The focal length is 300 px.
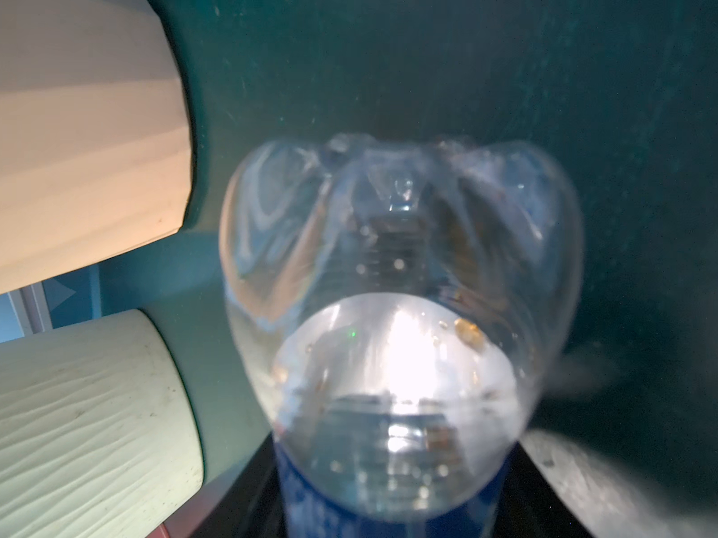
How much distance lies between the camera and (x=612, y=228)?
2.51 inches

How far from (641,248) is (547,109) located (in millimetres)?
36

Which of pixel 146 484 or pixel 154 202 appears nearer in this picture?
pixel 154 202

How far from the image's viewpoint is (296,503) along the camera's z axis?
0.066 metres

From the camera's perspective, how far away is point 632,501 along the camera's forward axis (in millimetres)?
75

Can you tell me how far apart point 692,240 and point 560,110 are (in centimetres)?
3.6

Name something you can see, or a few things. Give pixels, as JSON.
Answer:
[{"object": "bottle", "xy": [401, 303]}]

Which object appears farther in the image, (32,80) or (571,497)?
(32,80)

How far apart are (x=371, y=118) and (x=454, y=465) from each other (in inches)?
3.67

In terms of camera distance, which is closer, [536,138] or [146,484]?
[536,138]

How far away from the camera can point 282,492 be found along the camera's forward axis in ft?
0.239

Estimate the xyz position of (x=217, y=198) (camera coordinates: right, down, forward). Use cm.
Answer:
(-8.4, -4.1, 18.5)

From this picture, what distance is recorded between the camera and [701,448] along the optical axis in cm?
6.3

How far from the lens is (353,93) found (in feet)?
0.331

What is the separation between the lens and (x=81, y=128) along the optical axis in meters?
0.140

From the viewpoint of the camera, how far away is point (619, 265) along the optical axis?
0.064 m

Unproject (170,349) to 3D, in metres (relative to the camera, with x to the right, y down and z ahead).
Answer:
(-0.196, 0.078, 0.335)

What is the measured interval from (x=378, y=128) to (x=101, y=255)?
188 mm
